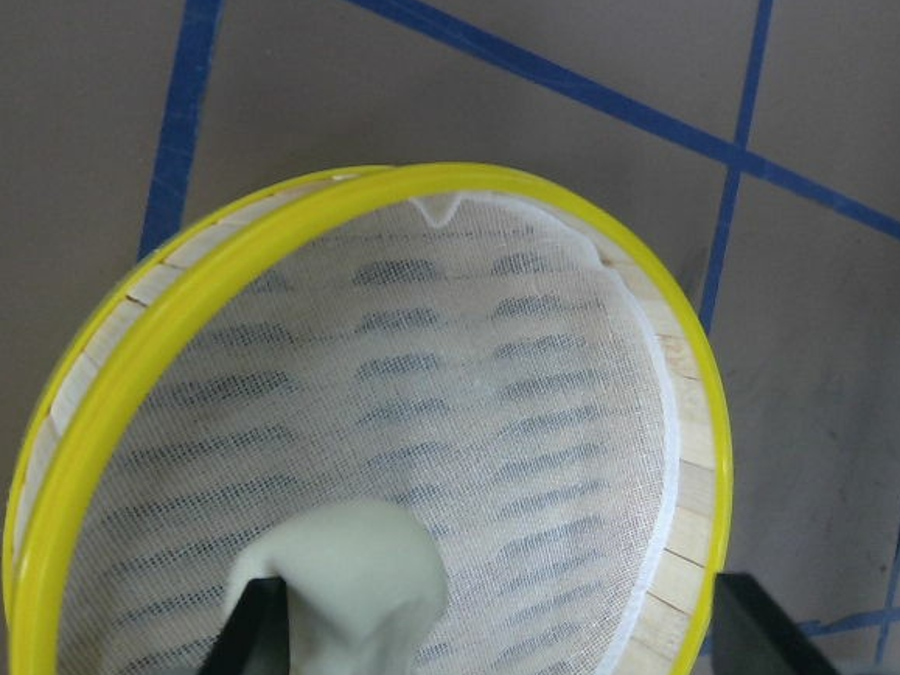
sideways move to the bun near <348, 590>: 3.4 centimeters left
forward distance from the fingertips along the approach axis to the bun near <348, 590>: 0.8 centimeters
